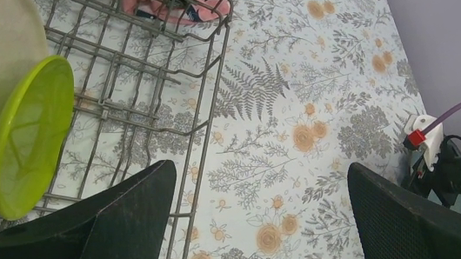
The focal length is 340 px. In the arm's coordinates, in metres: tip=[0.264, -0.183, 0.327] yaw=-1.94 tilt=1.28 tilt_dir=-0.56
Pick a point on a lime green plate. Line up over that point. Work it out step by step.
Lime green plate: at (36, 116)
Where the gripper would land: (118, 217)
Error right in the image ≈ -0.100 m
Error up in the image ≈ 0.093 m
Image right, in the arm's axes = (cos(yaw), sin(yaw)) = (cos(-1.94), sin(-1.94)) = (-0.361, -0.933)
Image up, in the arm's axes = (-sin(yaw), cos(yaw)) = (0.933, -0.361)
Move = error right · image right + error up · image up = -0.100 · (-0.361, -0.933) + 0.093 · (0.933, -0.361) = (0.123, 0.060) m
New position = tip + move = (0.264, -0.183) + (0.123, 0.060) = (0.387, -0.123) m
Length of the move = √(0.123² + 0.060²) = 0.137 m
Lined up before the move (within 0.02 m)? 0.137 ≥ 0.02, so no
